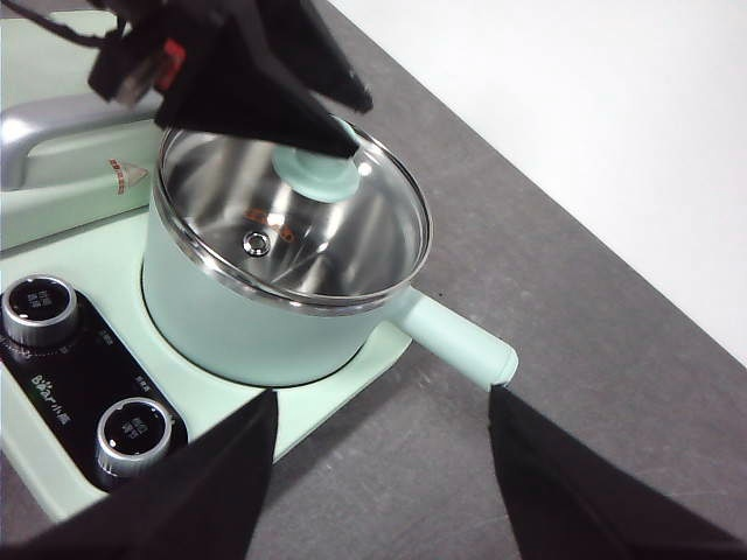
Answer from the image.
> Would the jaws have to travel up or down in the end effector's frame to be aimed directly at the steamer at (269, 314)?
down
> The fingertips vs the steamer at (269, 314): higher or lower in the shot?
lower
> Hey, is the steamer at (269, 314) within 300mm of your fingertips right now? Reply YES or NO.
YES
